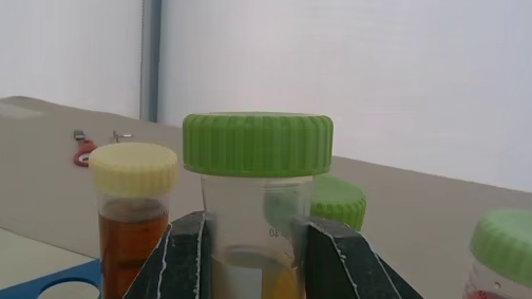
Query: If a hook dragged the cream cap at pixel (131, 169) horizontally until it lined up with the picture's centre, would it move right or left?
Result: right
Query: Which statement about distance from the camera is true: the cream cap at pixel (131, 169) is nearer or the green cap at pixel (239, 144) is nearer?
Result: the green cap is nearer
Query: With a depth crop keeping only points closer than some threshold, which of the green cap at pixel (239, 144) or the cream cap at pixel (131, 169) could be kept while the other is removed?
Result: the green cap
Query: In a pixel editor, which arrow, left or right, would you hold to drag a marker placed on the cream cap at pixel (131, 169) over to the green cap at pixel (239, 144)?
Result: right
